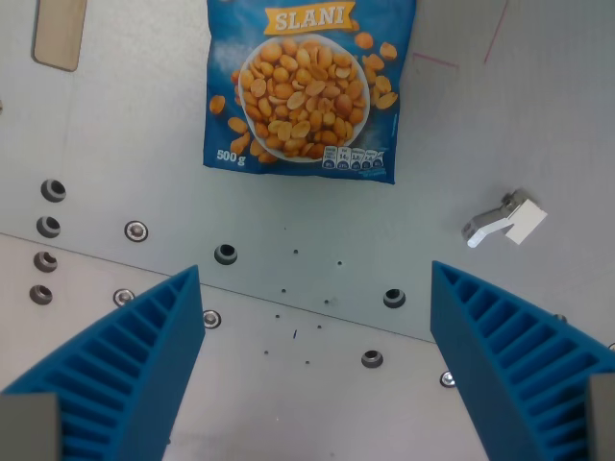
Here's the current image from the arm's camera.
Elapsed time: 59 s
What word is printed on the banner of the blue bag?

Slani

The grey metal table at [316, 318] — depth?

Close to 19.1 inches.

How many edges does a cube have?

12 edges

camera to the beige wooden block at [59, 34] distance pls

About 15.7 inches from the camera.

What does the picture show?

A blue bag of peanuts lies on a grey surface with holes, along with a small white and silver object and part of a beige block, seen between two dark blue gripper fingers.

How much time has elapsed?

59 seconds

